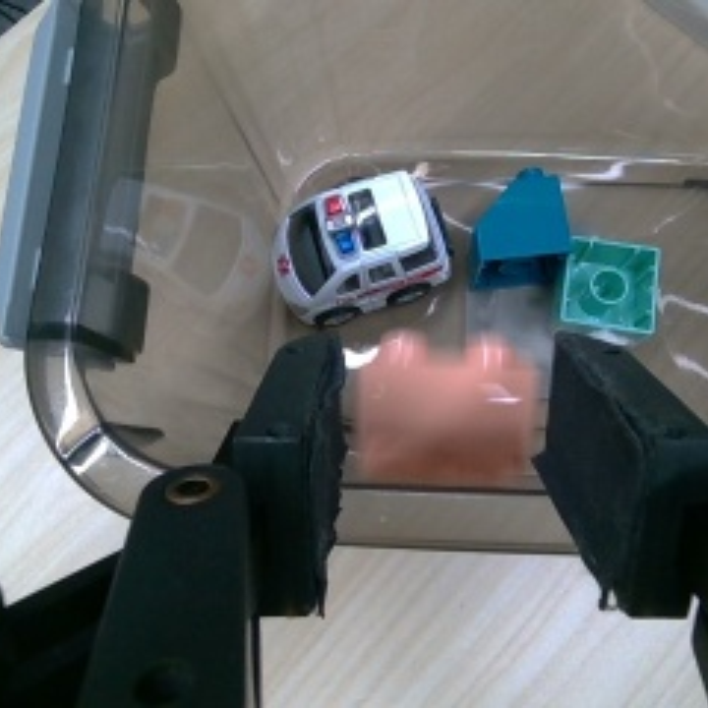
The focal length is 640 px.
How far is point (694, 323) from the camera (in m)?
0.246
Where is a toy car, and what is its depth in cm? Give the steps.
Location: (358, 252)
Edges: (277, 275), (443, 222)
Size in the image = sqrt((443 - 277)**2 + (275 - 222)**2) = 174 px
Real size ~ 6.3 cm
Distance from the camera = focal length * real size / size in the image = 640 * 6.3 / 174 = 23.2 cm
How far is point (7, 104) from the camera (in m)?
0.279
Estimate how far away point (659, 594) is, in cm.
7.6
